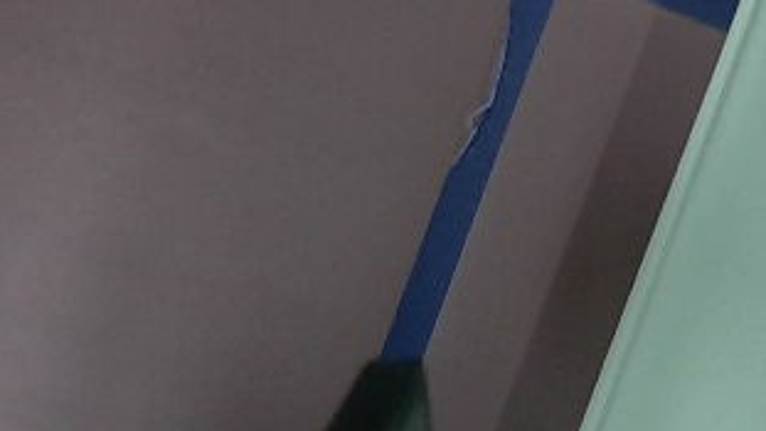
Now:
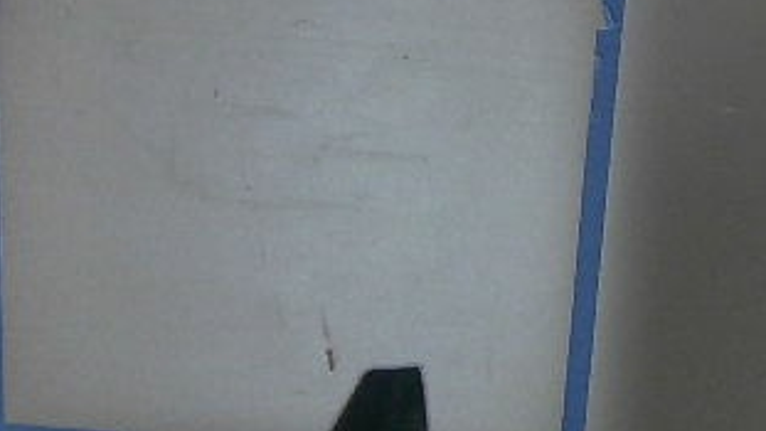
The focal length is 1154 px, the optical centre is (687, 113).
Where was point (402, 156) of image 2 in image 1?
out of view
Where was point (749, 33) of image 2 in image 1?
out of view
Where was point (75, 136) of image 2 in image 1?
out of view
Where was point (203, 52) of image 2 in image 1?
out of view
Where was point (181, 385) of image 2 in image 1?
out of view
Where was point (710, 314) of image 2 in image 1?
out of view
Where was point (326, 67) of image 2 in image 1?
out of view
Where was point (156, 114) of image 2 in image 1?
out of view
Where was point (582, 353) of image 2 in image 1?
out of view
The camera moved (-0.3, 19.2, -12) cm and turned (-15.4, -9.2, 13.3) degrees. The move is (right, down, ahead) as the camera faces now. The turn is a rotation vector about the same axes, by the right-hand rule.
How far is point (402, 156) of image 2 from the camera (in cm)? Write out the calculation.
In image 1: out of view, so can't triangulate
Depth ≈ 46.0 cm
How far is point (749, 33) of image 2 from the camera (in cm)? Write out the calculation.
In image 1: out of view, so can't triangulate
Depth ≈ 45.4 cm
